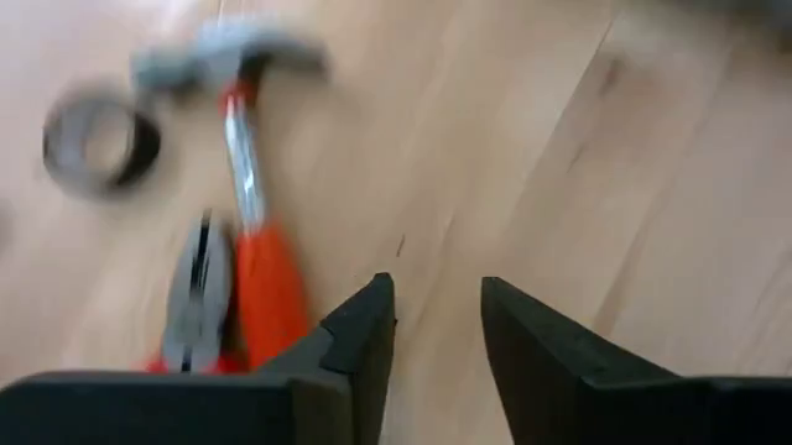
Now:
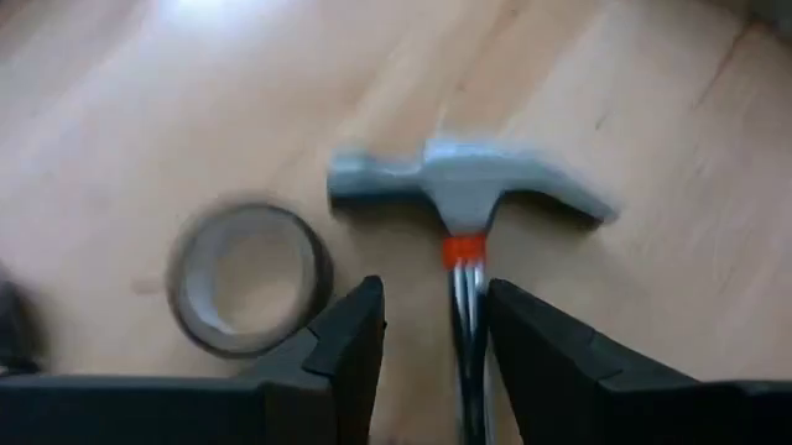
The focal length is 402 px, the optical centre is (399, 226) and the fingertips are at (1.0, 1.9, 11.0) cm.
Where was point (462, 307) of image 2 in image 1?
[231, 146]
